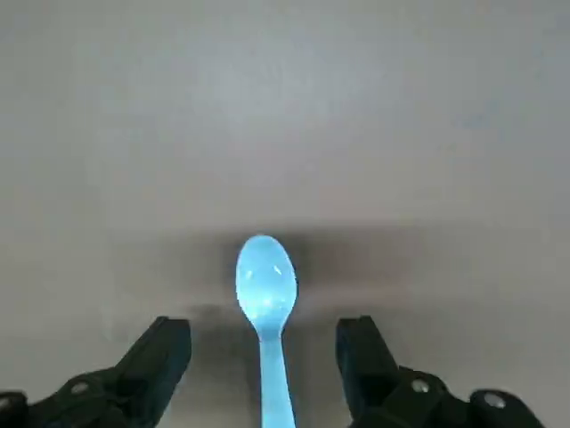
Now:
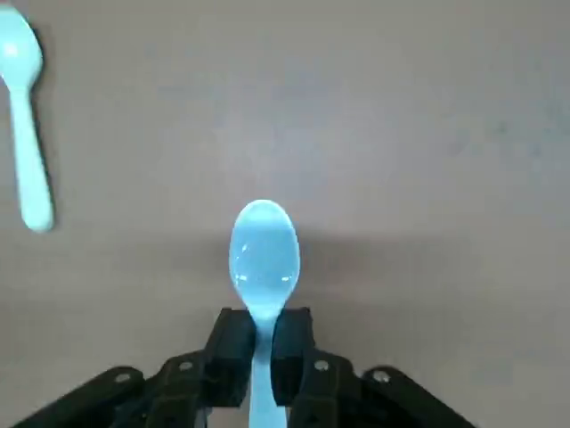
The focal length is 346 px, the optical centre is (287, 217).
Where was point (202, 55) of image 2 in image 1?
out of view
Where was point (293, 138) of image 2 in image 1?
out of view
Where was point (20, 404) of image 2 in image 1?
out of view
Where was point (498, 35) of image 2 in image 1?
out of view
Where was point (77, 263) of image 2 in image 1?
out of view
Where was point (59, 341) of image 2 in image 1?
out of view
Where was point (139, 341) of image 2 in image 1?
out of view
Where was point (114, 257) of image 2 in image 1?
out of view
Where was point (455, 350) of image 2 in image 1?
[427, 81]
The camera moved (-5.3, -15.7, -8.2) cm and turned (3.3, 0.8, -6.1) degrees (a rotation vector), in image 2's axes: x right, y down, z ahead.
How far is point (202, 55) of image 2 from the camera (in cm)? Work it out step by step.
Same point in image 1: out of view, so can't triangulate
Depth by eye ≈ 25.2 cm
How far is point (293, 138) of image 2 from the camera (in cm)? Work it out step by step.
Same point in image 1: out of view, so can't triangulate
Depth by eye ≈ 25.6 cm
